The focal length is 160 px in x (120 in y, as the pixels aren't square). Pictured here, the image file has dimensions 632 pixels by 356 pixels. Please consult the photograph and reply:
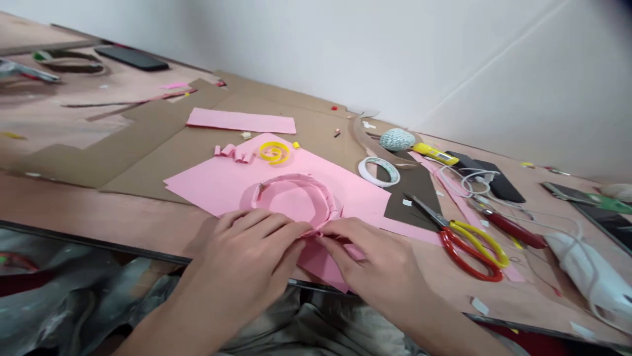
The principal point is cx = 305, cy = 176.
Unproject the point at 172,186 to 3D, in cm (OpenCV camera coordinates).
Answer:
(-18.3, 1.8, 21.5)

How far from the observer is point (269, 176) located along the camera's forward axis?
258 mm

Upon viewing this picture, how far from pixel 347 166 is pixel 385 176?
0.315ft

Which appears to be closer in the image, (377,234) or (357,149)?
(377,234)

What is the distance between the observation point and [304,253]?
19.9 centimetres

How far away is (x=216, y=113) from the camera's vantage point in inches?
12.90

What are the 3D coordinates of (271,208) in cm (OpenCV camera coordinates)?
(-5.0, 6.0, 22.8)

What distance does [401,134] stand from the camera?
0.374 m

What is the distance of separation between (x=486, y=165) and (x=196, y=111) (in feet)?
2.613

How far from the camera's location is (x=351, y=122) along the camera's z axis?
44.1 cm

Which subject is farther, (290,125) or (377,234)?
(290,125)

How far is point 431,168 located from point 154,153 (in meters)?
0.587

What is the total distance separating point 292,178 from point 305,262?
14.9 cm

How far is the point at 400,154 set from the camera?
0.433 metres

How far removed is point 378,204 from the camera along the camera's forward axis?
278 millimetres

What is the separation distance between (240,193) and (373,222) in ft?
0.711

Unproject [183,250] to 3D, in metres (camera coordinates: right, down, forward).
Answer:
(-0.138, 0.109, 0.176)

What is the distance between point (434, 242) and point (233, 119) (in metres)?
0.477

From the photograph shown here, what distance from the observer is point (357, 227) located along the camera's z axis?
0.157 m

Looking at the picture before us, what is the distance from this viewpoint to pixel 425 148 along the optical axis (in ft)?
1.430
